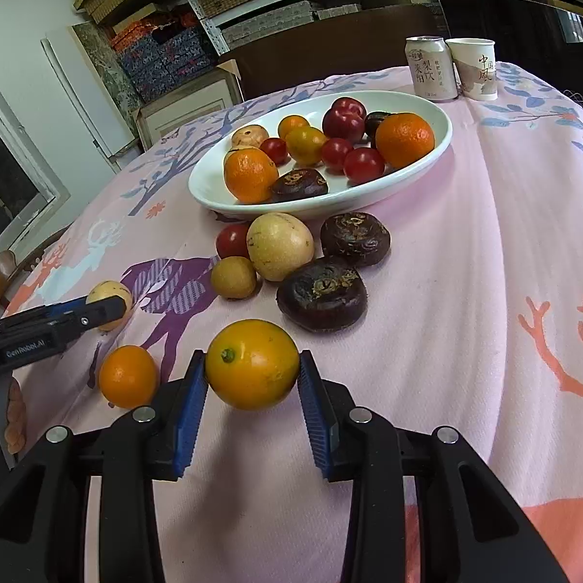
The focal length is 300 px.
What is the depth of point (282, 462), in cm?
11.4
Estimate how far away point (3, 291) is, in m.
0.817
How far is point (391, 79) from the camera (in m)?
0.388
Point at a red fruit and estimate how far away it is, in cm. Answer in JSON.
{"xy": [233, 240], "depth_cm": 19.7}
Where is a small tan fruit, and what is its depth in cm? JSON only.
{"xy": [233, 278], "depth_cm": 18.2}
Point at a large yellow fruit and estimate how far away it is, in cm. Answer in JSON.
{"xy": [280, 245], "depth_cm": 16.4}
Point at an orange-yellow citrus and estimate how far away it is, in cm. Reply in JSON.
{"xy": [251, 363], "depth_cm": 10.4}
